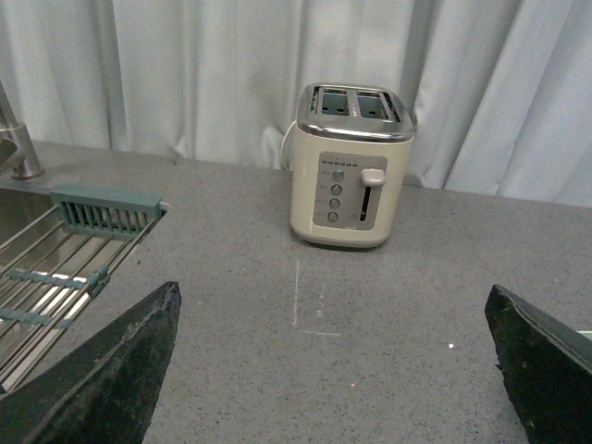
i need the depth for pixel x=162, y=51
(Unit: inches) 26.4 inches
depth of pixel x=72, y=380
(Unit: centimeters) 6.4 centimeters
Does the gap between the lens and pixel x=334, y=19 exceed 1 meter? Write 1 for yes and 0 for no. 0
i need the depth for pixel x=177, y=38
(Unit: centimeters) 66.7 centimeters
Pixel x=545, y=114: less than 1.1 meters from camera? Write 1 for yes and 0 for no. 1
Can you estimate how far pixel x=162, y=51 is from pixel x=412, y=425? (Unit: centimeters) 69.8 centimeters
